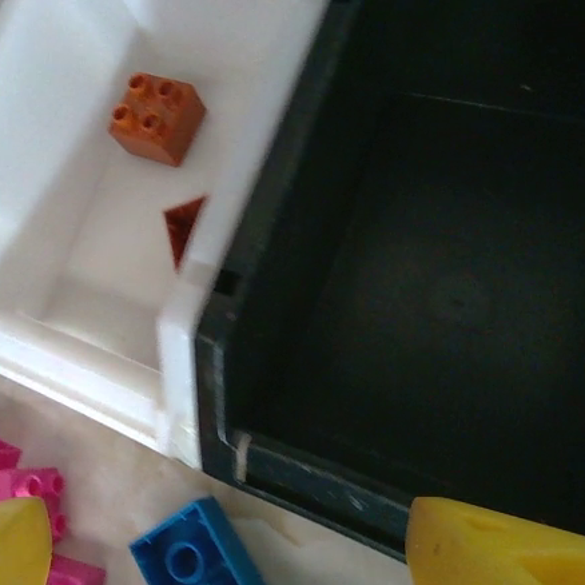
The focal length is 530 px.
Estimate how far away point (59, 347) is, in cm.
19.3
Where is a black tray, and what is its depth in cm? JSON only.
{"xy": [426, 323], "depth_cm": 19.3}
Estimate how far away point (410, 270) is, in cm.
19.9
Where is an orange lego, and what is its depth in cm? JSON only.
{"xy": [159, 114], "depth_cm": 22.5}
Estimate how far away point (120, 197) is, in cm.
24.9
